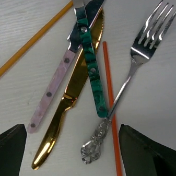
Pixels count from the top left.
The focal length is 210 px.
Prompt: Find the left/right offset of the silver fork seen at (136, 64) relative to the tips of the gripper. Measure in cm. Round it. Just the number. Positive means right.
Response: +7

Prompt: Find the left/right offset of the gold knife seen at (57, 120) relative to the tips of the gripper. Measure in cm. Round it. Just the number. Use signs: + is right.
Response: -2

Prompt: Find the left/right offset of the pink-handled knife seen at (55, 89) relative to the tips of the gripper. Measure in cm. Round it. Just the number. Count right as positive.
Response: -2

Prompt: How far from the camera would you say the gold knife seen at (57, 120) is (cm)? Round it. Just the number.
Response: 26

